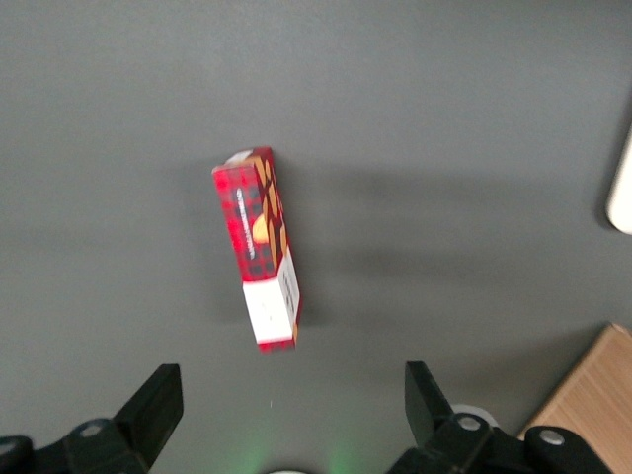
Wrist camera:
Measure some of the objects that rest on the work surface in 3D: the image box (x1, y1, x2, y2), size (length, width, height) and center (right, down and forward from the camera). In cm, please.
red and white box: [212, 147, 301, 351]; [21.1, 4.9, 10.5]; [-5.6, 0.7, 43.9] cm

